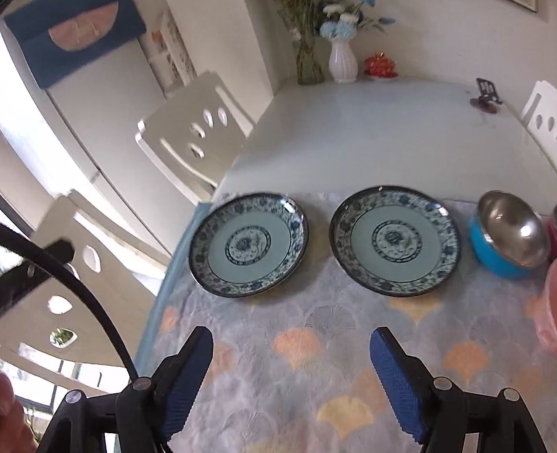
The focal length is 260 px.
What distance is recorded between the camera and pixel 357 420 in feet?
0.626

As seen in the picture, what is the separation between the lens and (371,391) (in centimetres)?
20.7

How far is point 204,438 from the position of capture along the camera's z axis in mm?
206

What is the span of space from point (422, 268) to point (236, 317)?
0.780 feet

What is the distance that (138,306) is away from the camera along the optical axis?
49.4 cm

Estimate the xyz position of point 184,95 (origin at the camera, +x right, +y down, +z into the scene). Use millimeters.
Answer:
(-232, -335, 560)

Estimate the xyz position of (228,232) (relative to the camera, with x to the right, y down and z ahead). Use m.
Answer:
(-0.075, 0.008, 0.389)

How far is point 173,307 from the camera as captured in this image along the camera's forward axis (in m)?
0.326

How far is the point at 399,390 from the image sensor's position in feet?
0.233

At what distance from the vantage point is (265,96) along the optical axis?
0.778 m

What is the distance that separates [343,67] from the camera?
0.694 meters

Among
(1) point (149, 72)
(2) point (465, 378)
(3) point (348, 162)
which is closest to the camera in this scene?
(2) point (465, 378)

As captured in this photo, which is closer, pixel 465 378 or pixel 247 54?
pixel 465 378

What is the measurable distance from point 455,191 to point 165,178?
43.87 inches

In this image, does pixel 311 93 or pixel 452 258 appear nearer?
pixel 452 258

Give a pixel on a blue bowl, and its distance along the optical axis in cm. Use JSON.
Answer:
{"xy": [506, 235], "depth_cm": 24.9}

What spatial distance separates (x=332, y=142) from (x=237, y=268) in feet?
1.087

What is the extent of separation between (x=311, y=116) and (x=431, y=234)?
43.4 cm
